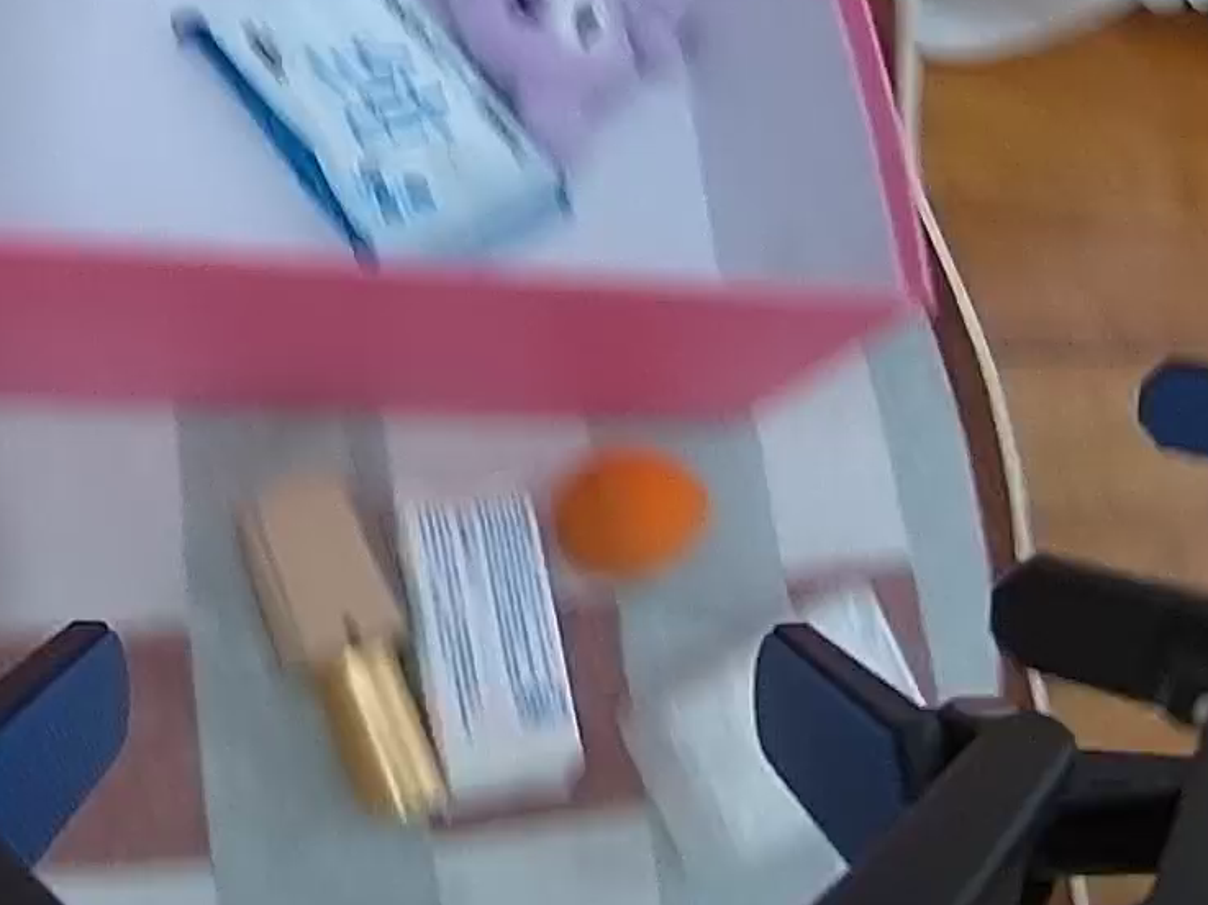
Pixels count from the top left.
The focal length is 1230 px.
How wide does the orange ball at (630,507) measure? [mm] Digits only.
50

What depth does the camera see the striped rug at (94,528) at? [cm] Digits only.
33.8

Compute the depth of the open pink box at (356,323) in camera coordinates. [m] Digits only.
0.300

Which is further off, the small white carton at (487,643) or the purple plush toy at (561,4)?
purple plush toy

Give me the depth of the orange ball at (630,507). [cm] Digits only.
35.1

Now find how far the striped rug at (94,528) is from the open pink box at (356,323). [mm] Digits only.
104

